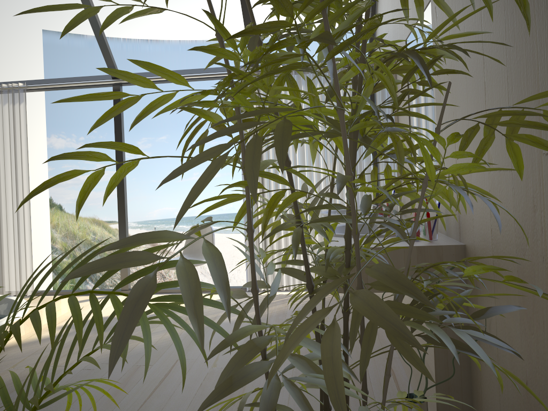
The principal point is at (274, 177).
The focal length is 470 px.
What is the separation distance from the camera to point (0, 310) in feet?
13.1

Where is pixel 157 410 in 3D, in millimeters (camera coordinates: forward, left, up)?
(2214, 546, -1089)

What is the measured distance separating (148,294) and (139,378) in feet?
7.90

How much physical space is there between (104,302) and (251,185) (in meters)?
0.57

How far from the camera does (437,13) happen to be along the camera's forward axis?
206 cm

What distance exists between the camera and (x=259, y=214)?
99 centimetres

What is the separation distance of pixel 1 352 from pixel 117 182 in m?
3.03

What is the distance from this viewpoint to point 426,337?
0.73 metres

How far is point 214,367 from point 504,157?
6.61 feet

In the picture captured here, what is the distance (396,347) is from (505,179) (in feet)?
3.21

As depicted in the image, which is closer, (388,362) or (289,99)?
(289,99)

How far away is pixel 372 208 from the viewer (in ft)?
11.7

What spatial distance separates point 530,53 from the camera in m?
1.18

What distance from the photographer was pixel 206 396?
2.33 meters

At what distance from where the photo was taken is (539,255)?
1185 millimetres

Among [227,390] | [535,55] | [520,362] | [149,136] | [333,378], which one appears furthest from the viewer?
[149,136]

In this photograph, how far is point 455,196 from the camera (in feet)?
6.24

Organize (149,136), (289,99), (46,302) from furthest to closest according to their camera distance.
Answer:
(149,136) > (46,302) > (289,99)

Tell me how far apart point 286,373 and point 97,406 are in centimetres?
96

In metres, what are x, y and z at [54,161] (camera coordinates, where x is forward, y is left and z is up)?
(13.32, 6.16, 0.44)

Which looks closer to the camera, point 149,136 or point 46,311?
point 46,311

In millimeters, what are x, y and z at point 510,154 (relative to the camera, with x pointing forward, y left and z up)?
(694, -346, 32)

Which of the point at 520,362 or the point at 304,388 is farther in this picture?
the point at 520,362
